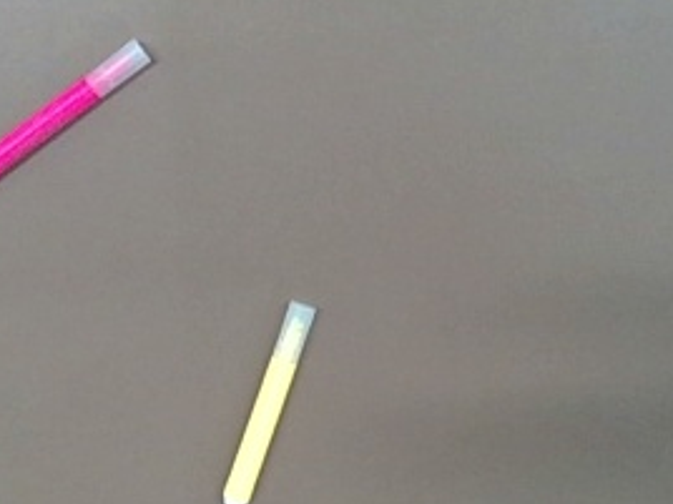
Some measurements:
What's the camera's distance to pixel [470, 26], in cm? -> Approximately 55.6 centimeters.
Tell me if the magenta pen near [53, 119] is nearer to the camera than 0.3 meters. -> No
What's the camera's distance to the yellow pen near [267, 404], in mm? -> Depth: 575 millimeters.
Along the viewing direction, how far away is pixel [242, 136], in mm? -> About 557 millimeters.
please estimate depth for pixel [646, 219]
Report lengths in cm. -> 58.0 centimeters from the camera.
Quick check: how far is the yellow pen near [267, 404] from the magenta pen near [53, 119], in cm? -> About 20.8 centimeters apart.
